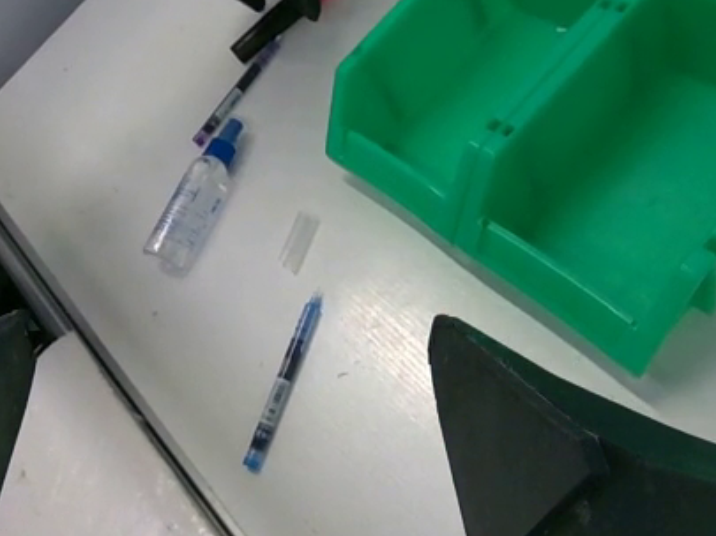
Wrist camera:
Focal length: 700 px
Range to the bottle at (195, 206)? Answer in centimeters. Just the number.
53.6
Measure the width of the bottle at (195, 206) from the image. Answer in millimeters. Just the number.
37
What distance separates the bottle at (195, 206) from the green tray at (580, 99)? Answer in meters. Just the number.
0.280
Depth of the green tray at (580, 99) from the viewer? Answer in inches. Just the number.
14.7
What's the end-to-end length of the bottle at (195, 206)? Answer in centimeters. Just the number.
12.9
